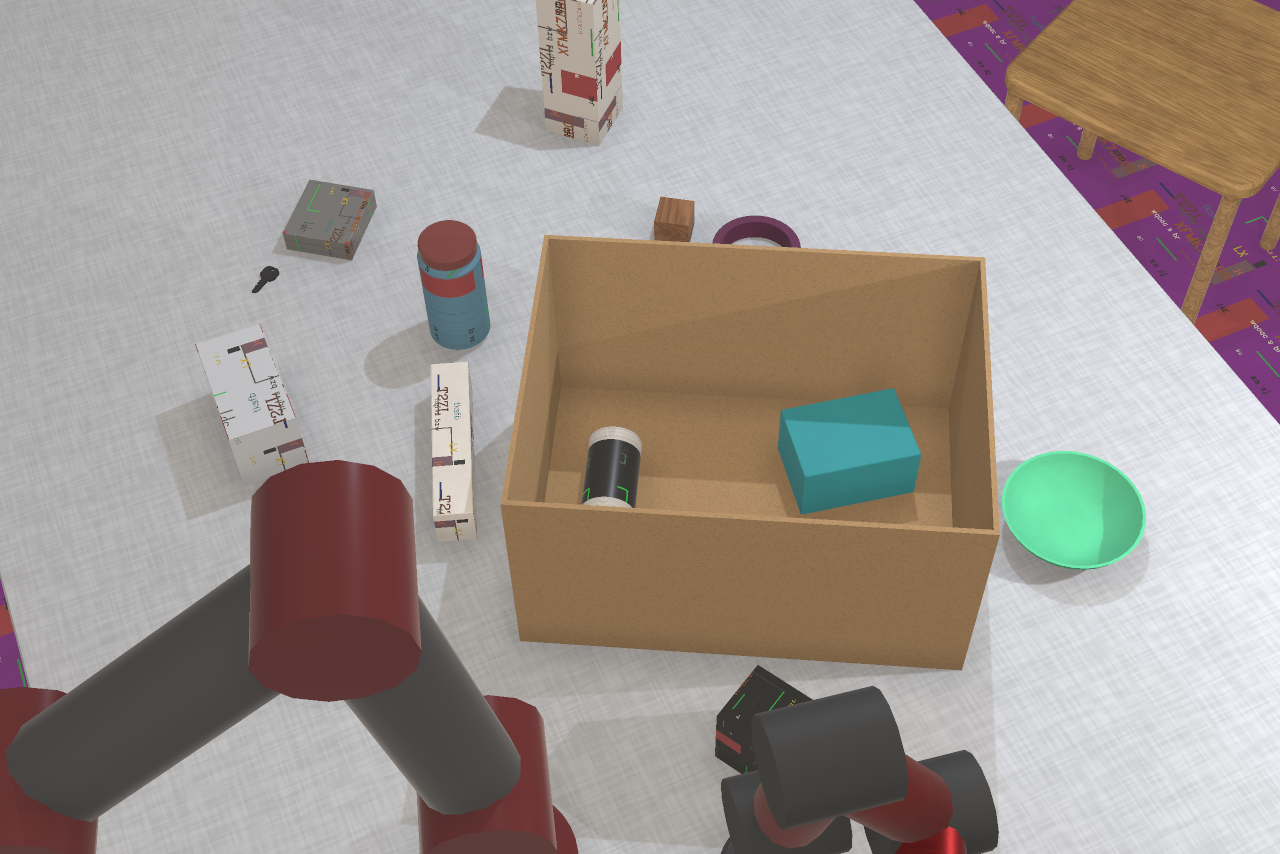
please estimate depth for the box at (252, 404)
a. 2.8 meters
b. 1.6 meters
b
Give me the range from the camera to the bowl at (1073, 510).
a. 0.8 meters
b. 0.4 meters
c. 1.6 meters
c
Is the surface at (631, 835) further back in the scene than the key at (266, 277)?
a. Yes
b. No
b
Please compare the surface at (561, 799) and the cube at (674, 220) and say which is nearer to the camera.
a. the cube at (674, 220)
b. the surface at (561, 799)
b
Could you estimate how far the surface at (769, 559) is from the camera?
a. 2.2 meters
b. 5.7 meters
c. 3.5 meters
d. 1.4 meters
d
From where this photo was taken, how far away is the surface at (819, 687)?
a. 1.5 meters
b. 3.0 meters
a
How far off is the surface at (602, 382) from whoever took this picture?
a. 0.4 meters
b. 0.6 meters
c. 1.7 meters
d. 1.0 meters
c
